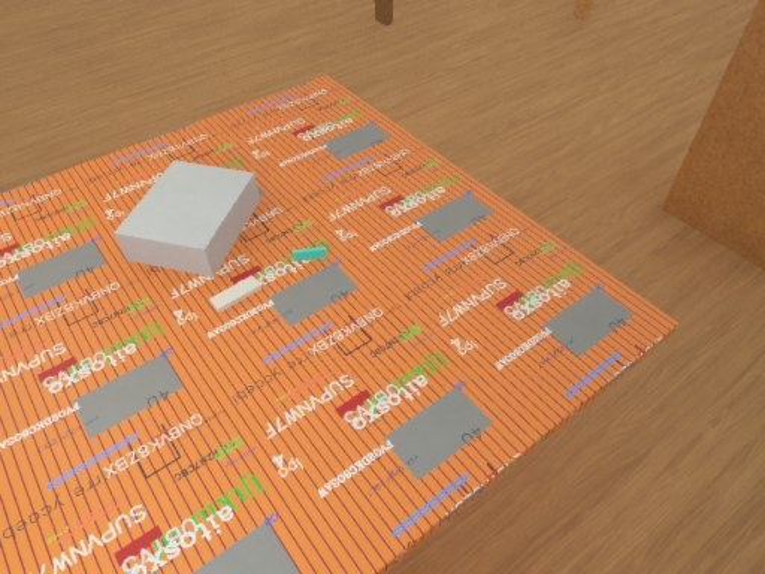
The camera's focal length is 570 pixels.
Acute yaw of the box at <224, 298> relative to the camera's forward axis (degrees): 49°
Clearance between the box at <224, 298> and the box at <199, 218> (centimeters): 5.5 centimetres
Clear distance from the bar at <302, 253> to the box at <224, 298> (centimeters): 8.9 centimetres
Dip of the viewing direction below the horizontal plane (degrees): 48°
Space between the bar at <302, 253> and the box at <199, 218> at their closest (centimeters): 13.5 centimetres
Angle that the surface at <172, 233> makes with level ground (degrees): 0°
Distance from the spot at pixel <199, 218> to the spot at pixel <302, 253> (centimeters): 21.1 centimetres
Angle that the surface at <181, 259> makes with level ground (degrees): 90°
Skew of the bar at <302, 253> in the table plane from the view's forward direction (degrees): 81°
